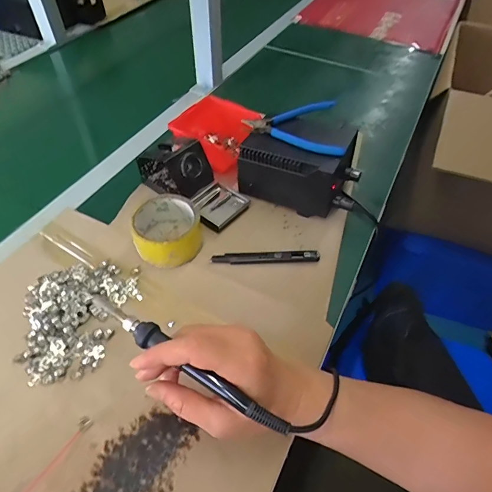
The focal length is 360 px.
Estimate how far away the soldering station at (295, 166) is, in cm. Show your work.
Endpoints: (237, 172), (360, 172)
Physical size ~ 18.0 cm
Size in the image = 360 - 237 = 123 px
Depth = focal length * physical size / size in the image = 360 * 18.0 / 123 = 52.7 cm
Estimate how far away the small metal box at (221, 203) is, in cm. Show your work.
Endpoints: (204, 225), (241, 194)
Physical size ~ 7.0 cm
Size in the image = sqrt((241 - 204)**2 + (225 - 194)**2) = 48 px
Depth = focal length * physical size / size in the image = 360 * 7.0 / 48 = 52.5 cm
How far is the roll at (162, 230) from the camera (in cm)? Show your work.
Endpoints: (168, 193), (168, 268)
Physical size ~ 9.6 cm
Size in the image = 268 - 193 = 75 px
Depth = focal length * physical size / size in the image = 360 * 9.6 / 75 = 46.1 cm
